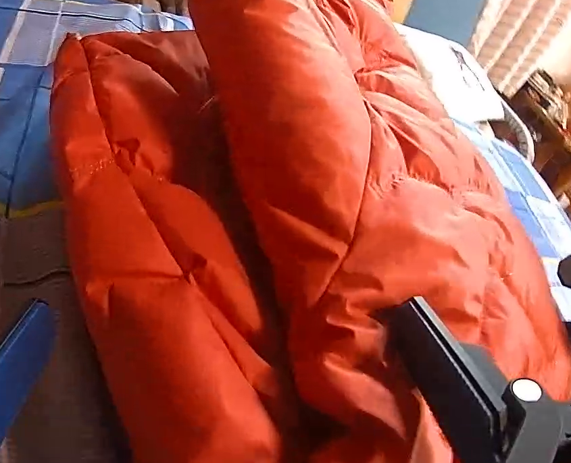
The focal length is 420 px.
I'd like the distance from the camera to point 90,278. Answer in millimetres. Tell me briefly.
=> Measured from the camera, point 90,278 is 118 millimetres away.
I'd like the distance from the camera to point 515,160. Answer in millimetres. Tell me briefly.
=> Measured from the camera, point 515,160 is 886 millimetres away.
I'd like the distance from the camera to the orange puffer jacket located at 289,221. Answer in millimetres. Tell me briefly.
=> Measured from the camera, the orange puffer jacket located at 289,221 is 126 millimetres away.
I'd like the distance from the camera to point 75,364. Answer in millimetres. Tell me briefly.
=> Measured from the camera, point 75,364 is 171 millimetres away.
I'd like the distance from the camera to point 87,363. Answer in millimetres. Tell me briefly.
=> Measured from the camera, point 87,363 is 174 millimetres away.
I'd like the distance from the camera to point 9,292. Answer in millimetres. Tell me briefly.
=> Measured from the camera, point 9,292 is 179 millimetres away.
